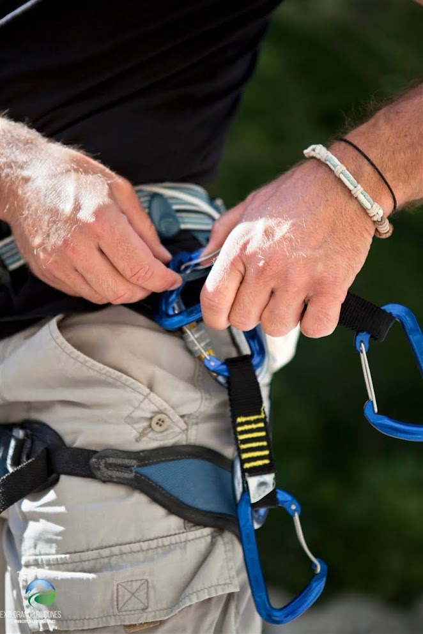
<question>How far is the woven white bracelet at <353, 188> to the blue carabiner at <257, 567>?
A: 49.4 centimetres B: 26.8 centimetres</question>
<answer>B</answer>
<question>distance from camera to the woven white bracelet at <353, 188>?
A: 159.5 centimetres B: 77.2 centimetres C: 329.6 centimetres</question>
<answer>B</answer>
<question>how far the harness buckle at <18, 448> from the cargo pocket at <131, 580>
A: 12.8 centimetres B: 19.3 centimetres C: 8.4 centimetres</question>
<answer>A</answer>
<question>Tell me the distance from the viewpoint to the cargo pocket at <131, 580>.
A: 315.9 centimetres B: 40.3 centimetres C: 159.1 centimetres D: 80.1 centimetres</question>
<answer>D</answer>
